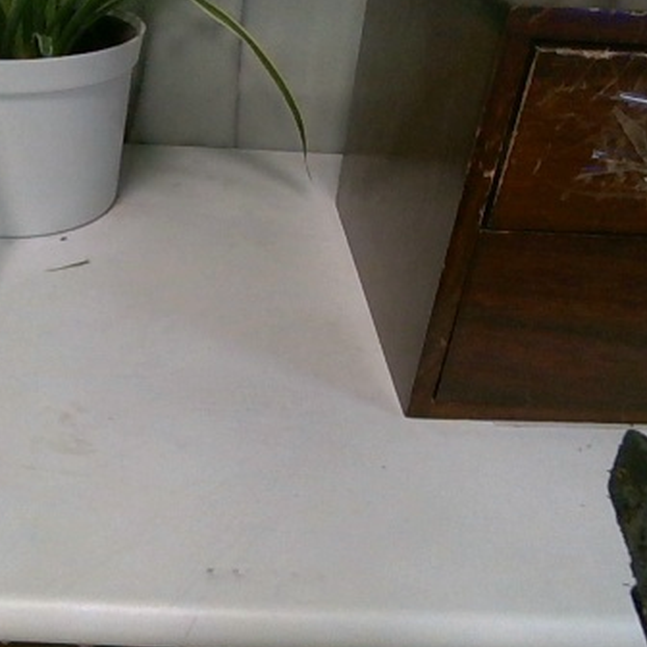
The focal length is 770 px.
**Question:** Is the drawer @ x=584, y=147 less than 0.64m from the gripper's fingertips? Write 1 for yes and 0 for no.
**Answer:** 1

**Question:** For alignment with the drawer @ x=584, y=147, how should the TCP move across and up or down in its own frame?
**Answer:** right by 0.141m and down by 0.031m

